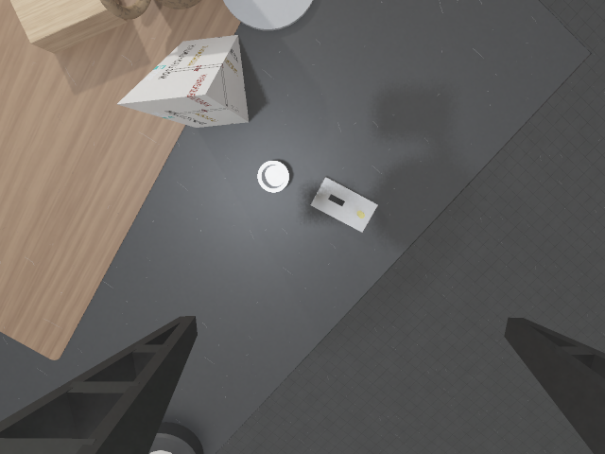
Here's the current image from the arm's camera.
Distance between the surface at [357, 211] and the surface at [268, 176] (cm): 10.3
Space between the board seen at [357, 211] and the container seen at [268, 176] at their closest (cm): 3.2
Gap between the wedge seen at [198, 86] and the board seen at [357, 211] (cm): 9.9
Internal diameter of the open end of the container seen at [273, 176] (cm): 2.5
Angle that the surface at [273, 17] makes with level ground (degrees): 0
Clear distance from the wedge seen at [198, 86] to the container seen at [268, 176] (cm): 4.6
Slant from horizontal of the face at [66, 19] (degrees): 0
